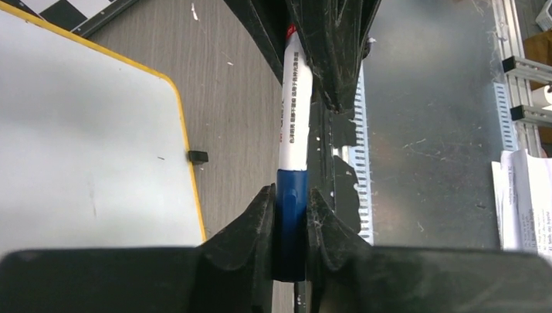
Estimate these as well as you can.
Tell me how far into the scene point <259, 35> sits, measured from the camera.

112mm

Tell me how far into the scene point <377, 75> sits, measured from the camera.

576mm

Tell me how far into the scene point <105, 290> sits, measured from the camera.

33mm

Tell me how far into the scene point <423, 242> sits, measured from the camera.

536mm

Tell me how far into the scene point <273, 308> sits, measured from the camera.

435mm

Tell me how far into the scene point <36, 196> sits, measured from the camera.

213mm

